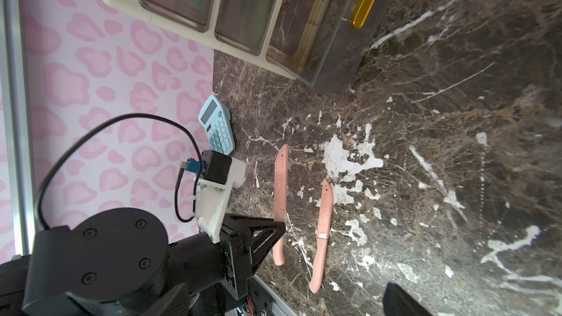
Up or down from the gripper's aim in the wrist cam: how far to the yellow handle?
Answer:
Up by 0.128 m
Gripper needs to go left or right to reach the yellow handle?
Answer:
Right
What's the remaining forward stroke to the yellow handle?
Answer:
0.197 m
